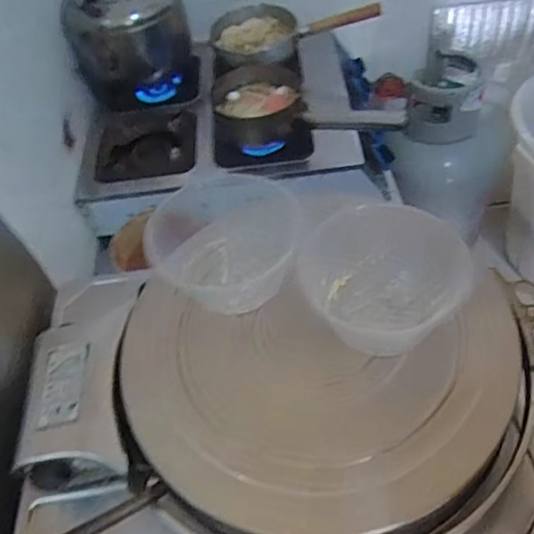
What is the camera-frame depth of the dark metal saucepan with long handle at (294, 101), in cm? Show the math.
Edge pixels: (216, 135), (405, 112)
Physical size across the view ≈ 33.8 cm
Apparent size = √((405 - 216)² + (135 - 112)²) = 190 px
Focal length ≈ 540 px
Distance from the camera = focal length × physical size / apparent size = 540 × 33.8 / 190 = 96.1 cm
